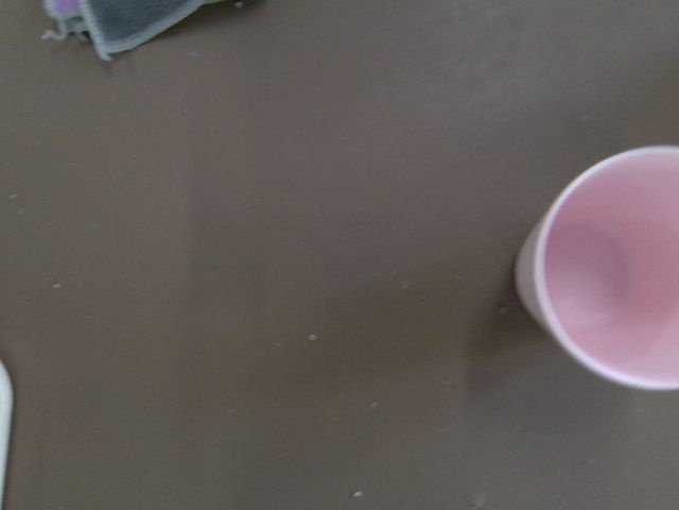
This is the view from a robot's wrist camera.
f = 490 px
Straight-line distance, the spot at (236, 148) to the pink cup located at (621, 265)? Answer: 205 millimetres
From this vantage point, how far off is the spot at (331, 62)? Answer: 265 millimetres
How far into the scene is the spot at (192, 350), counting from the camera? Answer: 266 millimetres
